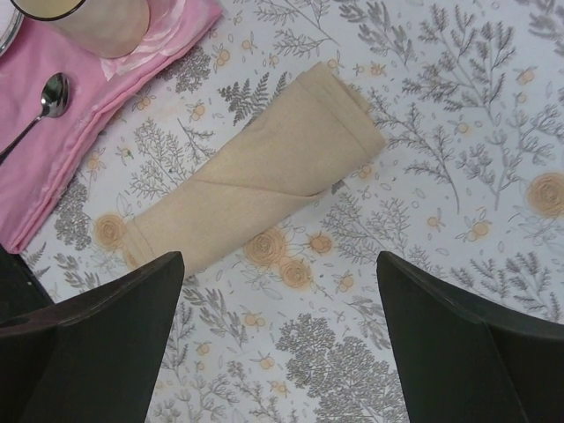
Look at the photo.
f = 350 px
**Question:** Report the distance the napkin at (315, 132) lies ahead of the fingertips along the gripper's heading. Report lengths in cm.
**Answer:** About 17.4 centimeters.

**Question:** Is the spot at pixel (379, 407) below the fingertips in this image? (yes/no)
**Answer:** Yes.

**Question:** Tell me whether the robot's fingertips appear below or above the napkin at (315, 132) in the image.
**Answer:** Below.

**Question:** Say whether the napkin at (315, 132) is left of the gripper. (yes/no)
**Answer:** No.

